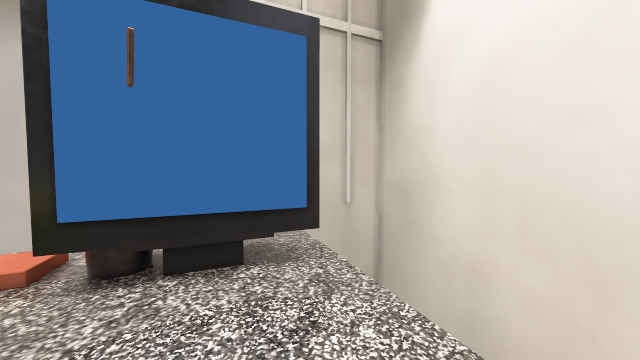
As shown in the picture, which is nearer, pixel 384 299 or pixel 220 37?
pixel 384 299

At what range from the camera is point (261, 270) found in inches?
22.21

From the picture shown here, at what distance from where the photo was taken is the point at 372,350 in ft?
1.033

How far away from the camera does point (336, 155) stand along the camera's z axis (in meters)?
1.336

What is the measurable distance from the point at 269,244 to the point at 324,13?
121.1 centimetres

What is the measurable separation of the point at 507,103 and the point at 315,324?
895 mm

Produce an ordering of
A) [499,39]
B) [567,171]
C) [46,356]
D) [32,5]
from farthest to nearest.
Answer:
[499,39] > [567,171] > [32,5] > [46,356]

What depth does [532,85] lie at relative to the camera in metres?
0.735

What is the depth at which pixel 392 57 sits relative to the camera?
1.320 meters

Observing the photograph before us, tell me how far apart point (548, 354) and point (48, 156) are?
130.8 cm

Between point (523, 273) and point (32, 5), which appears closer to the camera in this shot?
point (32, 5)

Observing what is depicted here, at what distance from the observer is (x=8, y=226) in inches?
33.65

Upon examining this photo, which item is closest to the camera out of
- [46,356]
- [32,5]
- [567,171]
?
[46,356]

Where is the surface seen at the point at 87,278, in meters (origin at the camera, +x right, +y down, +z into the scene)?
(-0.502, 0.213, 0.522)

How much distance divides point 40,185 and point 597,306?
4.112 feet

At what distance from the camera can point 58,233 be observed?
440 millimetres

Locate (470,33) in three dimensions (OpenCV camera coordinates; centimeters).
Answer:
(56.7, -55.2, 91.2)

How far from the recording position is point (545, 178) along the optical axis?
0.709 meters

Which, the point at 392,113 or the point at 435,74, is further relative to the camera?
the point at 392,113

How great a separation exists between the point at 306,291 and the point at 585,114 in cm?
83.0

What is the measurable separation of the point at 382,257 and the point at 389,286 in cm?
15.9

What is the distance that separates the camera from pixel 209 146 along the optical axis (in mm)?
518

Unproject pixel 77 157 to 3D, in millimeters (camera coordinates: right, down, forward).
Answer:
(-437, -41, 436)
